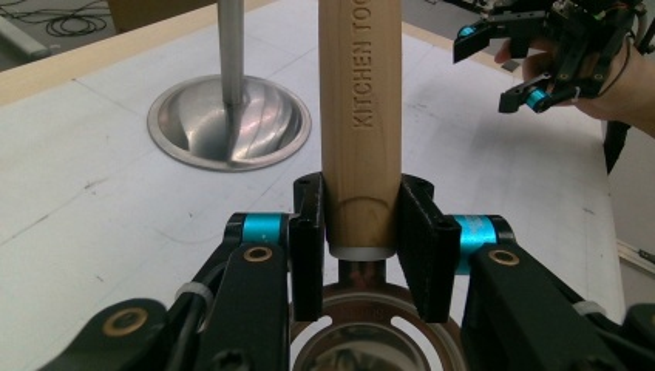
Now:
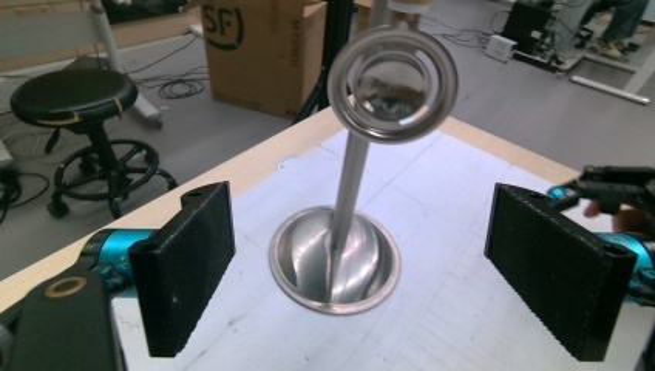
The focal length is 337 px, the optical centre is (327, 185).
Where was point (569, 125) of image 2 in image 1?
hidden
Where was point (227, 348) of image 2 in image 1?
[82, 211]
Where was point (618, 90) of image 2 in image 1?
hidden
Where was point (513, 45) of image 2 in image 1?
out of view
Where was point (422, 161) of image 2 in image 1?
hidden
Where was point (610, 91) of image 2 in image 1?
hidden
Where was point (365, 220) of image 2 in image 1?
[273, 87]
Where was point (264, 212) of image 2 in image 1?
[144, 80]
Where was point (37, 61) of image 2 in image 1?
out of view
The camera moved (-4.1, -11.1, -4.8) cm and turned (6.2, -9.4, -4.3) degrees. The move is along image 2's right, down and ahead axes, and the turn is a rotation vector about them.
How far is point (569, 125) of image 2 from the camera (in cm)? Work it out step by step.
Match in image 1: hidden, so can't triangulate
Estimated depth ≈ 205.4 cm
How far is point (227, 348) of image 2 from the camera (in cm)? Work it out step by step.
Match in image 1: (82, 211)
Lens distortion: small
With the camera's turn undone = (82, 211) rotated by (-6.2, 9.4, 4.3) degrees = (154, 229)
Shift in y = 229 - 348 = -119 px
Pixels from centre = 229 - 185 = 44 px
Depth = (focal length × move down - pixels from centre × move ahead) / shift = (337 × (-11.1) - 44 × (-4.8)) / (-119) = (-3740.7 - (-211.2)) / (-119) = -3529.5 / (-119) = 29.7 cm
